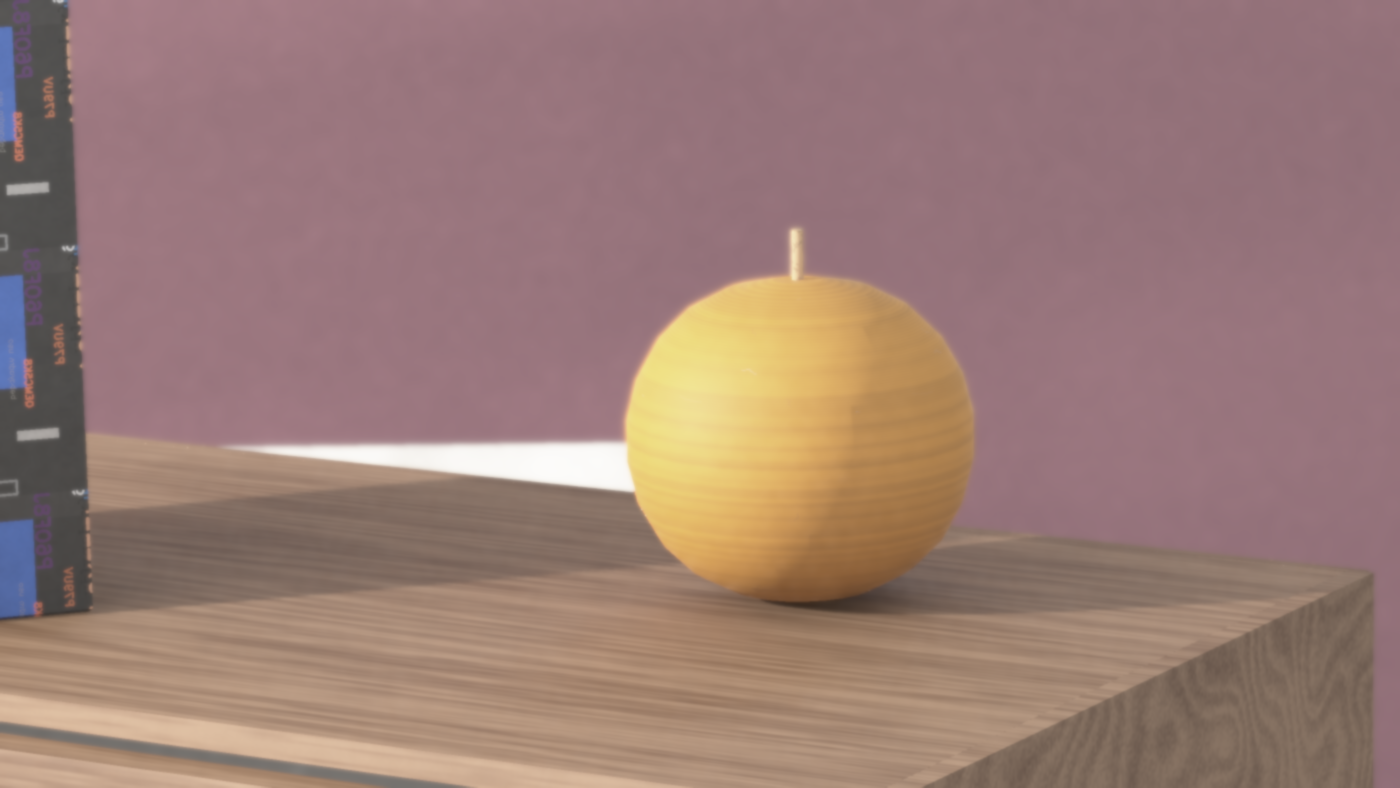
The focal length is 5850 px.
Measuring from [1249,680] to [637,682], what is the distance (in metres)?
0.125

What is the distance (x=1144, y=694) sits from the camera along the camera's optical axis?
1116mm

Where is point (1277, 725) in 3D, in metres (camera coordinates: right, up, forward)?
(0.115, -0.066, 1.169)

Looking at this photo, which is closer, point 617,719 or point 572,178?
point 617,719

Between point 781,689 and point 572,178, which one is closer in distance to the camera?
point 781,689

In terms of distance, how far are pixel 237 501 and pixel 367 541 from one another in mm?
54

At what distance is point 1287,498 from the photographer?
209.59 inches

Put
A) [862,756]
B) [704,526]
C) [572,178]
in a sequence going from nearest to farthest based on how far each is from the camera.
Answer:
[862,756] < [704,526] < [572,178]

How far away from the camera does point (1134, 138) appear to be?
5124mm

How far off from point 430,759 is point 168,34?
3348mm

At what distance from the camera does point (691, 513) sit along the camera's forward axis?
116.6 centimetres

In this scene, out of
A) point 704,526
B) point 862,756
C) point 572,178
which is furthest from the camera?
point 572,178

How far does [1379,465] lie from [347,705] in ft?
14.272

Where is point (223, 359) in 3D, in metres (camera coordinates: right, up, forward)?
(-0.363, 0.026, 4.464)

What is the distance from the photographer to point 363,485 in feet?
4.299

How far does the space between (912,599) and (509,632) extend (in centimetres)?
8.4

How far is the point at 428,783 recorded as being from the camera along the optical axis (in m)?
1.327

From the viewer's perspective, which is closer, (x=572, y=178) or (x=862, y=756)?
(x=862, y=756)

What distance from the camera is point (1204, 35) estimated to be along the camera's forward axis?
16.955 feet

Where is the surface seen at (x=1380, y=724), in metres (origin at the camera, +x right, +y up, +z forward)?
(0.634, -0.308, 5.454)

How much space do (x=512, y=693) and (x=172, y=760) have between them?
6.6 centimetres

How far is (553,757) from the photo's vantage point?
1.070m

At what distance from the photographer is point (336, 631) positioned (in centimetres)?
117.1
